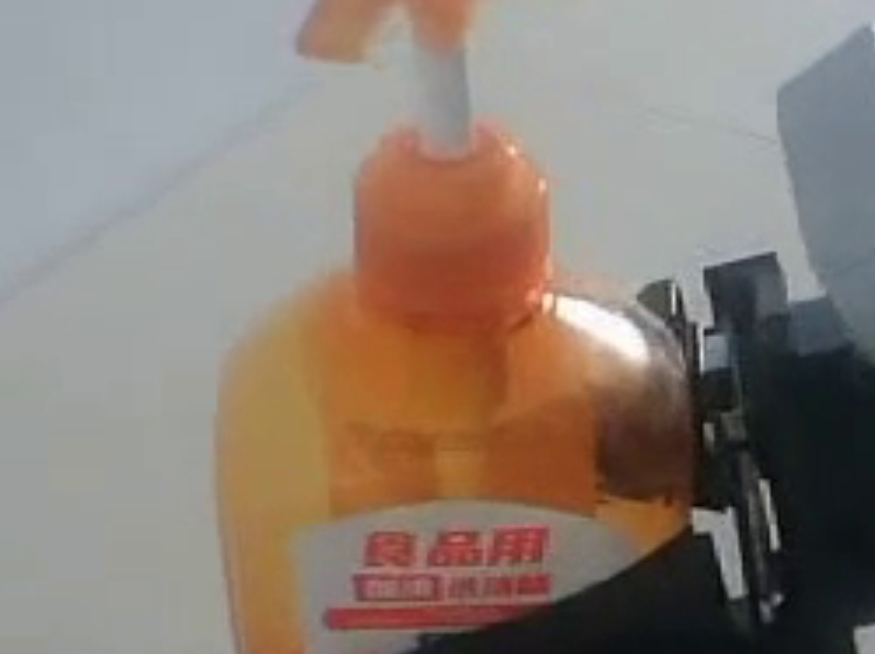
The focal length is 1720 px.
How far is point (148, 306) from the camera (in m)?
0.689
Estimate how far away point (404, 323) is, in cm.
30.0
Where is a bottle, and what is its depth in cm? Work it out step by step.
Location: (456, 442)
Edge pixels: (222, 393), (687, 393)
Apparent span = 687 - 222 = 465 px
Actual span: about 8.7 cm
Distance from the camera = focal length * actual span / apparent span = 1720 * 8.7 / 465 = 32.2 cm
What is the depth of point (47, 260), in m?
0.703
